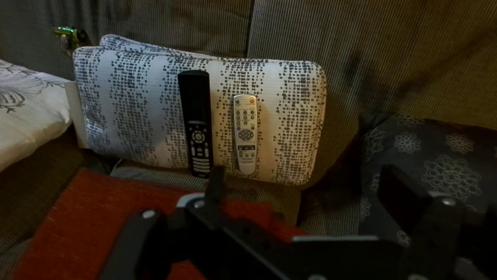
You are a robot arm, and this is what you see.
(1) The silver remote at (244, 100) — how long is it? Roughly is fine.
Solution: I make the silver remote at (244, 100) about 17 cm.
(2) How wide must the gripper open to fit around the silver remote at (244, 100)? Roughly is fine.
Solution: That'd be about 4 cm.
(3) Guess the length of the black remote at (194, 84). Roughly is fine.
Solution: 23 cm end to end.
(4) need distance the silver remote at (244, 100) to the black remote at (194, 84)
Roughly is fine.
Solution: Around 10 cm.
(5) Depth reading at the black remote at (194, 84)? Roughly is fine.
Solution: 53 cm, roughly.
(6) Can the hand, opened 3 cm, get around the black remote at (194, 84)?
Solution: nope
